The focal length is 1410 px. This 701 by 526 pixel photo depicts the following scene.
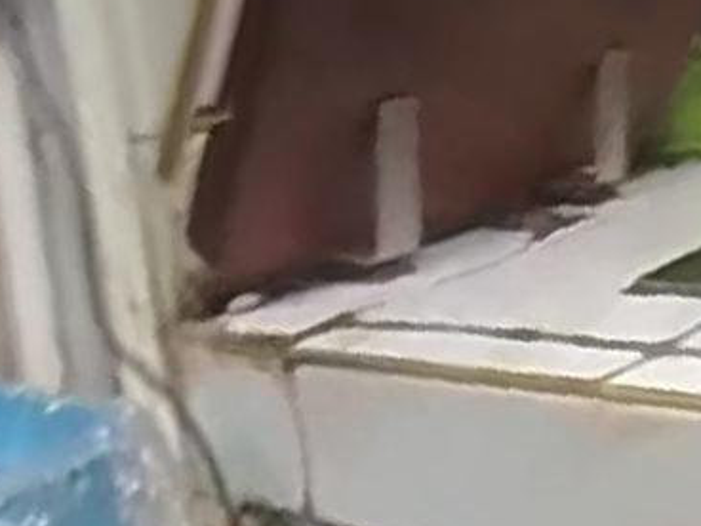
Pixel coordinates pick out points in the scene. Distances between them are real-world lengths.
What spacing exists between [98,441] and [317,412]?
0.091 metres

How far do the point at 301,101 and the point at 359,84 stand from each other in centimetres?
2.8

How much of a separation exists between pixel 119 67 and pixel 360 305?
0.136m

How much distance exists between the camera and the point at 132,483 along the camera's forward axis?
0.494 meters

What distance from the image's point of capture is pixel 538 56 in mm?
647

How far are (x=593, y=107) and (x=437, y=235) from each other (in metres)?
0.115

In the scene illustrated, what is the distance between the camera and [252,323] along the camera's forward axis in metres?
0.560

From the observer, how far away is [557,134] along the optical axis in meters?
0.697

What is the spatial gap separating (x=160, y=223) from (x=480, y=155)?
6.30 inches

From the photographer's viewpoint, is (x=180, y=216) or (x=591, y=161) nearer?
(x=180, y=216)

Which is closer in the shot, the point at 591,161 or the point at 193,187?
the point at 193,187

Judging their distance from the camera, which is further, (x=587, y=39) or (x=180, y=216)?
(x=587, y=39)

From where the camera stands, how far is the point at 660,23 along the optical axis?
0.703 metres

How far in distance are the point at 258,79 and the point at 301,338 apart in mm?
100

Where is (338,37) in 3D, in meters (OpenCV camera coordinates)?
(-0.005, -0.088, 0.548)

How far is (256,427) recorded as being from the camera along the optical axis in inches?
22.44

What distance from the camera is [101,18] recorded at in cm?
57.3

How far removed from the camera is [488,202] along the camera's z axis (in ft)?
2.239

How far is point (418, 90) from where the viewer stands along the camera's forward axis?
598 mm

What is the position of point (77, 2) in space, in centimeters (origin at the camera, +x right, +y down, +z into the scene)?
(-10.7, -10.3, 57.0)

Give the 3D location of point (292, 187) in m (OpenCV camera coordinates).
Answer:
(-0.023, -0.031, 0.575)
